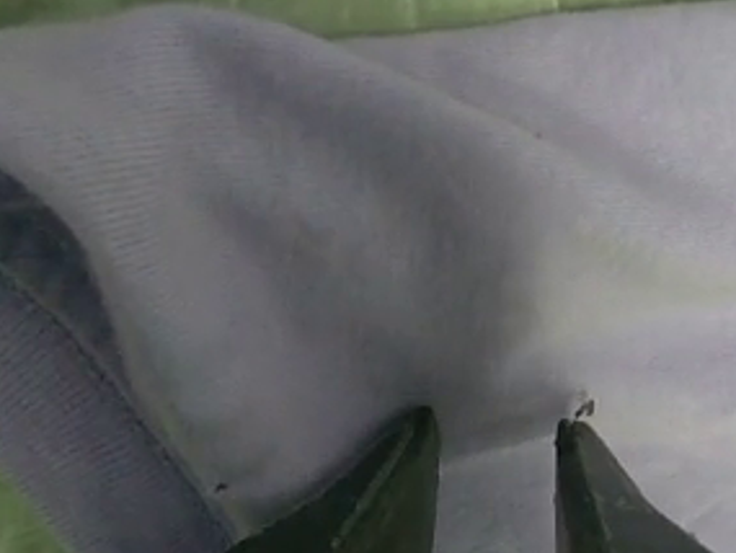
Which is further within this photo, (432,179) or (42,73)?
(432,179)

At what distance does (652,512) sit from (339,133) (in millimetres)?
59

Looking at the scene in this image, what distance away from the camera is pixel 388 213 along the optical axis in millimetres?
134

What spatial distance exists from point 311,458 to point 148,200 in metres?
0.045

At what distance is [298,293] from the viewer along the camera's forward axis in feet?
0.439

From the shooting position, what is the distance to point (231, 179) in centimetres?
12.4

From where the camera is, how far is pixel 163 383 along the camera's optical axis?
0.425ft

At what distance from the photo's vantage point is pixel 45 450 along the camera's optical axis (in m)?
0.131

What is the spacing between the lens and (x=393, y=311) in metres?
0.140

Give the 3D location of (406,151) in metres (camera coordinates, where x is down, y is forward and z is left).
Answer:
(-0.016, 0.130, -0.005)

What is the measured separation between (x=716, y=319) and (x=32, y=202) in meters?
0.105

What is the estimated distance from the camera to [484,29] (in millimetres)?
131

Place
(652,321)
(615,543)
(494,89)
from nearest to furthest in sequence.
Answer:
1. (615,543)
2. (494,89)
3. (652,321)

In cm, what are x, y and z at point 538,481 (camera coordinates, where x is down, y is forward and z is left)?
(3.4, 16.2, -2.8)

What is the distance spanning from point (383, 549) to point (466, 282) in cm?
5.1

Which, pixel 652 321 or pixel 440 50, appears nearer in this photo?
pixel 440 50

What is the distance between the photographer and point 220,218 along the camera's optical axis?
125 mm

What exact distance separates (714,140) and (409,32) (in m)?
0.052

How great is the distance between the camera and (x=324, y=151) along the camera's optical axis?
0.416 ft

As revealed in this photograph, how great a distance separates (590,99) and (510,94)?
0.013 m

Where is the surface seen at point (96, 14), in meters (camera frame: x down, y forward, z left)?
(-0.028, 0.116, 0.029)

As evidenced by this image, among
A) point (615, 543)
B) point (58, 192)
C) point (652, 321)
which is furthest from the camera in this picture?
point (652, 321)

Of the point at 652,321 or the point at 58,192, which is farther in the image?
the point at 652,321
